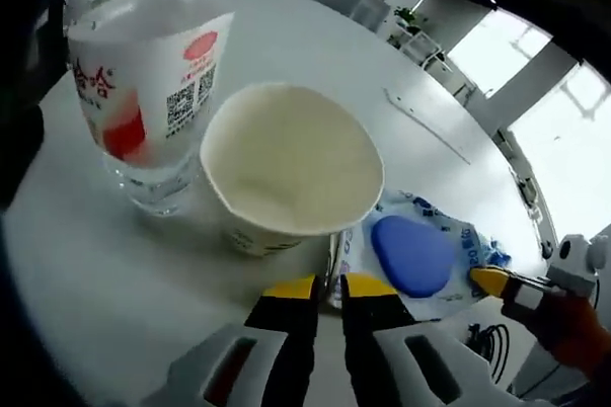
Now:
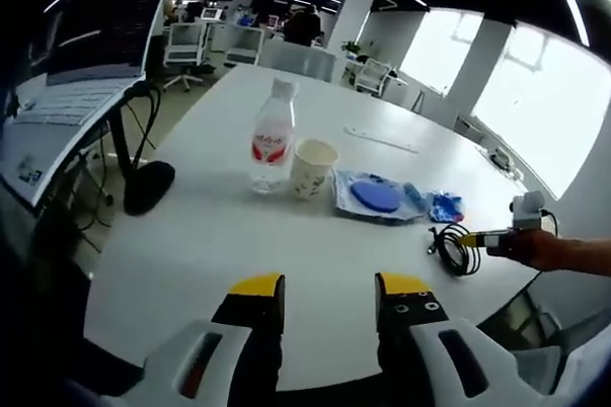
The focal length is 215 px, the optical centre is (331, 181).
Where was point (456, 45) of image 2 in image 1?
[514, 53]
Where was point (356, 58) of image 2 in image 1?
[406, 27]
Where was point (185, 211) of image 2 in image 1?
out of view
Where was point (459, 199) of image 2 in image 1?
[507, 258]
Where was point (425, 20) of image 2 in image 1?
[488, 17]
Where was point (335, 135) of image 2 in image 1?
[370, 99]
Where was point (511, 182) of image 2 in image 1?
[531, 222]
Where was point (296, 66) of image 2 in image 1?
[339, 4]
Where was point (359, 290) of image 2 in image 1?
out of view
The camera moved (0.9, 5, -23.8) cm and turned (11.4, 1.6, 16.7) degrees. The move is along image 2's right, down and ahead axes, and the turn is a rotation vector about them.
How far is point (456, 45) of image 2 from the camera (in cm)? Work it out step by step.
Same point in image 1: (514, 53)
Lens distortion: too large to triangulate
Depth by eye ≈ 267.0 cm
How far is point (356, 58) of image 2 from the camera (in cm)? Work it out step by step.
Same point in image 1: (406, 27)
Lens distortion: too large to triangulate
Depth by eye ≈ 331.5 cm
